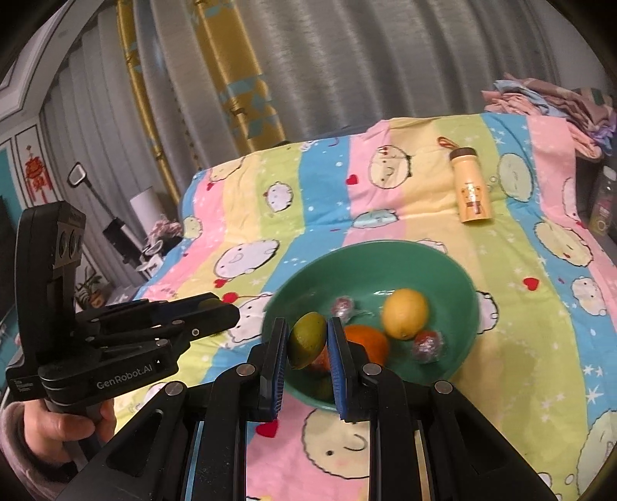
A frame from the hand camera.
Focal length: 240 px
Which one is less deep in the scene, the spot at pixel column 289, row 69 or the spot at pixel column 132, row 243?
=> spot at pixel column 289, row 69
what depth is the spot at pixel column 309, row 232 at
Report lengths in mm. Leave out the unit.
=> 547
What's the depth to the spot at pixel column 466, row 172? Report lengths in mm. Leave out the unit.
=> 339
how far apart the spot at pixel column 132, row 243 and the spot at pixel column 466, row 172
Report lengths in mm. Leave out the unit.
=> 1647
